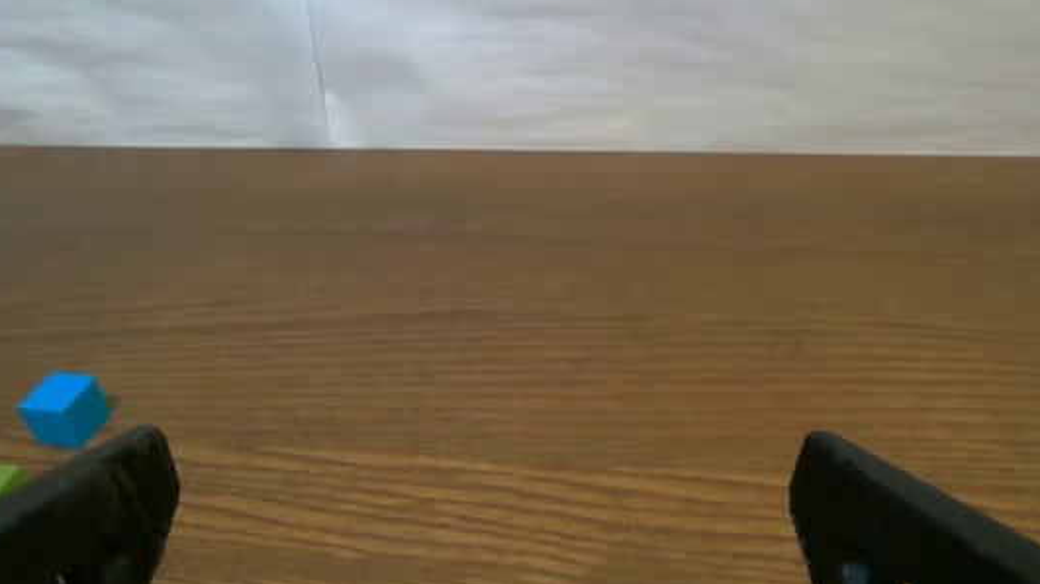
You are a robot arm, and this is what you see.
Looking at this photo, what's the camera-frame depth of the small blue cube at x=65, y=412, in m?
0.319 m from the camera.

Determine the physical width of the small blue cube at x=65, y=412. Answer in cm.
That'd be about 4.1 cm.

